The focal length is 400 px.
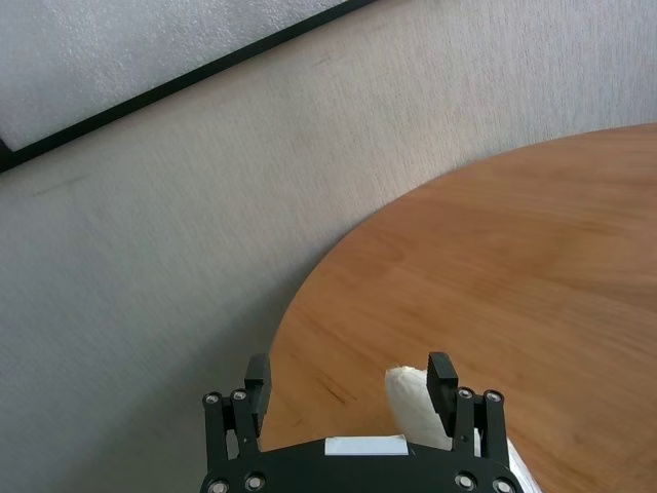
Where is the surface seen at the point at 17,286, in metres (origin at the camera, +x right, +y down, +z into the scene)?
(-0.339, 0.039, 0.442)

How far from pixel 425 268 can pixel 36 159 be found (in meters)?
0.411

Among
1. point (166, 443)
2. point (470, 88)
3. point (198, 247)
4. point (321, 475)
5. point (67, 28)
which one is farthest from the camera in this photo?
point (166, 443)

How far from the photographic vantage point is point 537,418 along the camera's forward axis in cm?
25.1

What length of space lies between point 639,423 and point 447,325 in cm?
14.2

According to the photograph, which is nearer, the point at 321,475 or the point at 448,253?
the point at 321,475

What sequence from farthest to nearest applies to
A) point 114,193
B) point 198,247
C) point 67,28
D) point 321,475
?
1. point 198,247
2. point 114,193
3. point 67,28
4. point 321,475

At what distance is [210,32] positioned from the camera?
0.397m

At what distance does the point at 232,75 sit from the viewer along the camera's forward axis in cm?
43.6

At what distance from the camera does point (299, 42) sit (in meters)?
0.447

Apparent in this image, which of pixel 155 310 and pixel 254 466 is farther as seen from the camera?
pixel 155 310

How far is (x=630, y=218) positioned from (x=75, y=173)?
546mm

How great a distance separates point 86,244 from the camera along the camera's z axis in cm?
45.1

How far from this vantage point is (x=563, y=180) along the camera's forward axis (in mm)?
453

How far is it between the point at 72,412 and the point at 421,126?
1.955 ft

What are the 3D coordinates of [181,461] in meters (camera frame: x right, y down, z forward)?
(-0.218, 0.323, 0.612)

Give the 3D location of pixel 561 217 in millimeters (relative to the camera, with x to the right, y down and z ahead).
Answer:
(239, -34, 403)

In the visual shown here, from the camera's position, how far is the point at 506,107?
1.889 feet

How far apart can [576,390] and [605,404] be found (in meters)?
0.017

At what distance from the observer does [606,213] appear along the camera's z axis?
0.382 metres

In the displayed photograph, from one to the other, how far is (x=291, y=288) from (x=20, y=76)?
37.0cm

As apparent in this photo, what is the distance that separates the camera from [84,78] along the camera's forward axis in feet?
1.227

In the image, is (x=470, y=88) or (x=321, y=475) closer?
(x=321, y=475)
